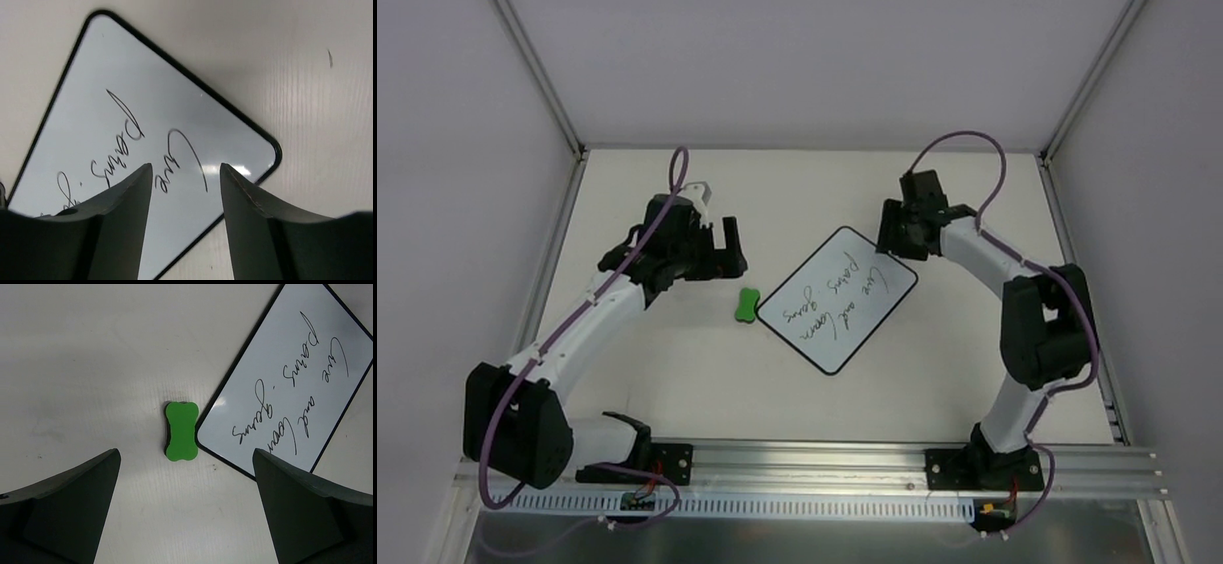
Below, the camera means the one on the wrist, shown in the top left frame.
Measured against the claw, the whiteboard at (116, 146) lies left.
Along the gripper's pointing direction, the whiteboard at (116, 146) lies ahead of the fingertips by 6.3 centimetres.
